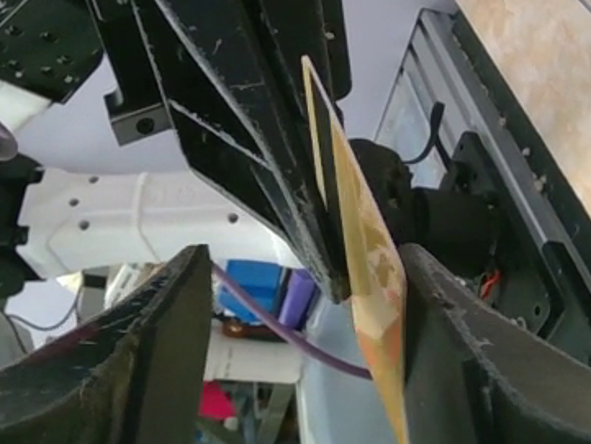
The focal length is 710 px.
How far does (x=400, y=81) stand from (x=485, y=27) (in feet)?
0.636

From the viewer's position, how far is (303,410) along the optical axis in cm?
101.0

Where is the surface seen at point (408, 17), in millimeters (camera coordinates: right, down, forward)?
(121, -218, 736)

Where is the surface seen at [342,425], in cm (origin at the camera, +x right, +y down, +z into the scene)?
(5.5, 22.8, 82.2)

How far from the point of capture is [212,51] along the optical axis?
0.558 feet

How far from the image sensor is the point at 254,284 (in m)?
1.050

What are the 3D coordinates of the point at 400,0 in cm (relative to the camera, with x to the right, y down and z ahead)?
(11.1, -23.2, 72.4)

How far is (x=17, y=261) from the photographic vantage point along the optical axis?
477mm

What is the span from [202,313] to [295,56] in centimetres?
8.8

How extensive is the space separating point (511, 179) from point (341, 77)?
310 millimetres

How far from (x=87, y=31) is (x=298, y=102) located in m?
0.157

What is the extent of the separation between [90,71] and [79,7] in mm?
38

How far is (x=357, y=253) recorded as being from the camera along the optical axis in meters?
0.141

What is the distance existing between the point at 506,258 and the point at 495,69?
0.163m

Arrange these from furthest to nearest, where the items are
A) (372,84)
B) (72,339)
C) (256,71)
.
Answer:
(372,84)
(256,71)
(72,339)

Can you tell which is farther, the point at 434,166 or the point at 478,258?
the point at 434,166

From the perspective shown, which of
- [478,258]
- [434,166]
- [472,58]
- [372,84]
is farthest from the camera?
[372,84]

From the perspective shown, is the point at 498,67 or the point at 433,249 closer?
the point at 433,249

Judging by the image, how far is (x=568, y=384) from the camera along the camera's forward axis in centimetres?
7.9

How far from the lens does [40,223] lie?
0.472m

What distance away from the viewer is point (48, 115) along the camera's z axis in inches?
30.21

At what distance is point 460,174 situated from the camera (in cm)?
56.2

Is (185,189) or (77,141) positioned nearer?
(185,189)
